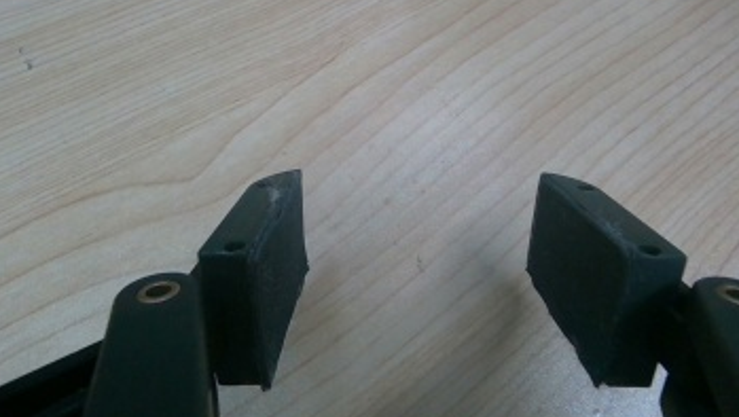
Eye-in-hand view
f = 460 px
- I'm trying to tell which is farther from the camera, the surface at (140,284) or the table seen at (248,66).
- The table seen at (248,66)
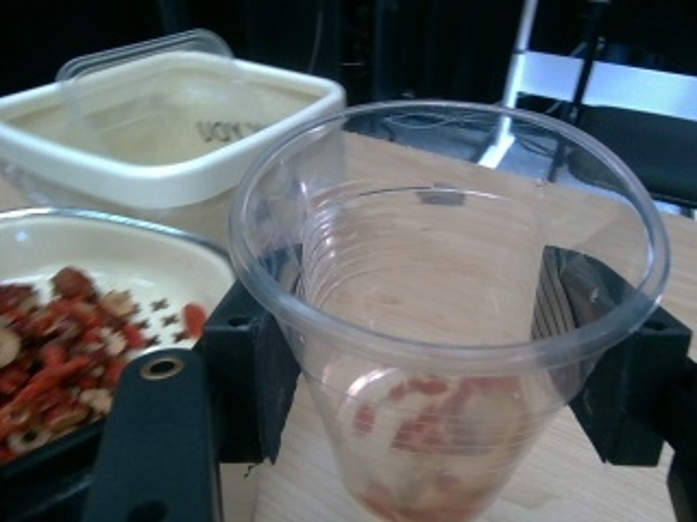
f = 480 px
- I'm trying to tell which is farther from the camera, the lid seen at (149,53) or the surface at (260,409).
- The lid seen at (149,53)
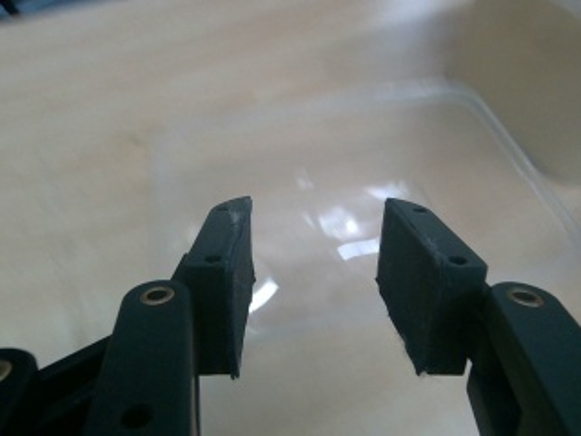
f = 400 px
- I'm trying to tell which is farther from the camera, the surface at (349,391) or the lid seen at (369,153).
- The lid seen at (369,153)
